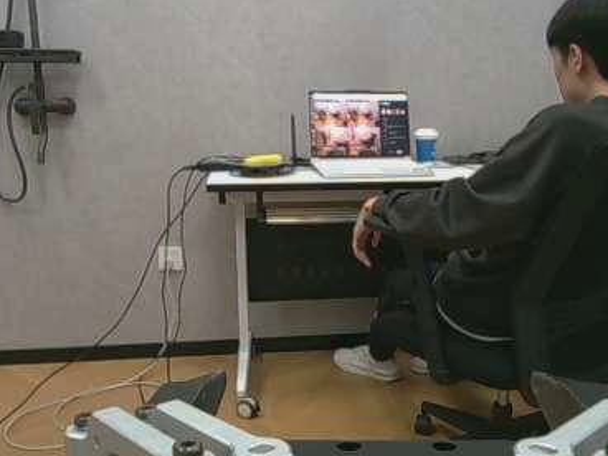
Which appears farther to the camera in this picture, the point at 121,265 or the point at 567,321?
the point at 121,265

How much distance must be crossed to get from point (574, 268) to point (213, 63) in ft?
4.904

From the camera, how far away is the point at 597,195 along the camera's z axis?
1.113m

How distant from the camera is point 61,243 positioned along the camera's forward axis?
7.814 ft

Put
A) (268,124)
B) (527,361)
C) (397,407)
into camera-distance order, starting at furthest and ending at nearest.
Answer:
(268,124), (397,407), (527,361)

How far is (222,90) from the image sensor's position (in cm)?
230.8

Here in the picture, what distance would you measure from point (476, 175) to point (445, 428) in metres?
0.954

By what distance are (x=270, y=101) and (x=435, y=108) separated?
60.7cm

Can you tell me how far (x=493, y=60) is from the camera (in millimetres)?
2349

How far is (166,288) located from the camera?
8.002 ft

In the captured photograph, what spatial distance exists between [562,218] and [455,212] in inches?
7.89

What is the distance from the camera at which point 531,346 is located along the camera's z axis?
1233 mm

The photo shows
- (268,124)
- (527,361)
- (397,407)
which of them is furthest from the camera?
(268,124)

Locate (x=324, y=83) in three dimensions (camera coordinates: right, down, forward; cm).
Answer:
(7.8, -51.8, 232.7)

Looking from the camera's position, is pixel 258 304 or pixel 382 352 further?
pixel 258 304

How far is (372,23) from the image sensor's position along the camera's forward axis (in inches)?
90.31

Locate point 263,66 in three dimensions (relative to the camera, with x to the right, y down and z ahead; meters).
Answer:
(-0.138, -0.567, 2.300)

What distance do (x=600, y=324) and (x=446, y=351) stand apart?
1.140 feet

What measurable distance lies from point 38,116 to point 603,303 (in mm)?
1796

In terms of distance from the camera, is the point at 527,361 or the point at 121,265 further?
the point at 121,265

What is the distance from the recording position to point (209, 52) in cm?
227.7

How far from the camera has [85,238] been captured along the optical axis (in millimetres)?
2383

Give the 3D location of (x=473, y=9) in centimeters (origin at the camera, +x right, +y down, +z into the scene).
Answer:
(61.3, -79.2, 230.5)
